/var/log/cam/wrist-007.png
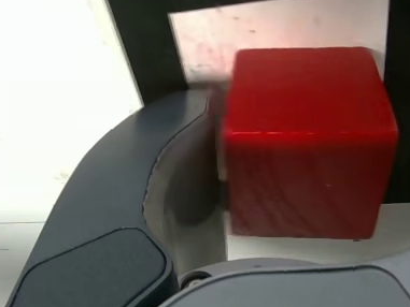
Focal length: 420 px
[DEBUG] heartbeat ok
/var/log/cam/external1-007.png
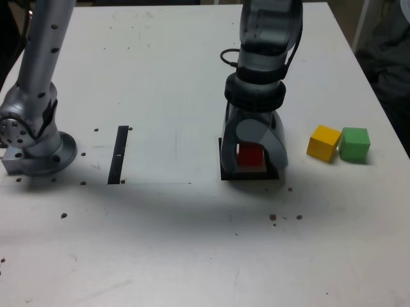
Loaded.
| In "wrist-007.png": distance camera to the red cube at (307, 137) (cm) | 10 |
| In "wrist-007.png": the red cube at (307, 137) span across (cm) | 4 |
